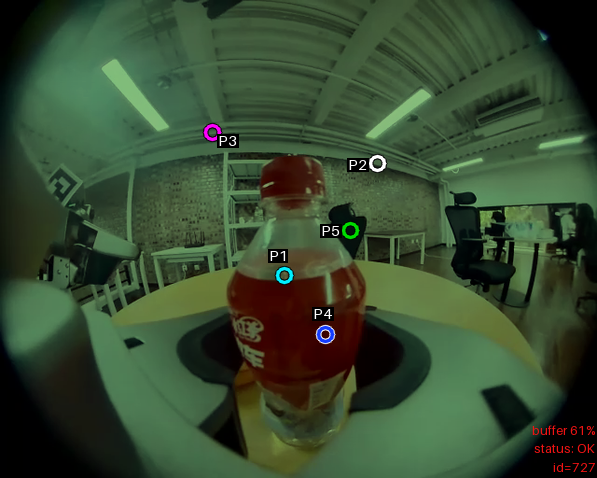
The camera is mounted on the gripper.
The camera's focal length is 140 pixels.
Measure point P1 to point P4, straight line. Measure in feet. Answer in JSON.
{"estimate_ft": 0.1}
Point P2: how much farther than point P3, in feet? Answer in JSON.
{"estimate_ft": 3.8}
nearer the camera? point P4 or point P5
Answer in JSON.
{"estimate": "point P4"}
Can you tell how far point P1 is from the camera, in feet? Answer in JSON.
{"estimate_ft": 0.2}
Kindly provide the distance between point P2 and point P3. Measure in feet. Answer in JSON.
{"estimate_ft": 11.1}
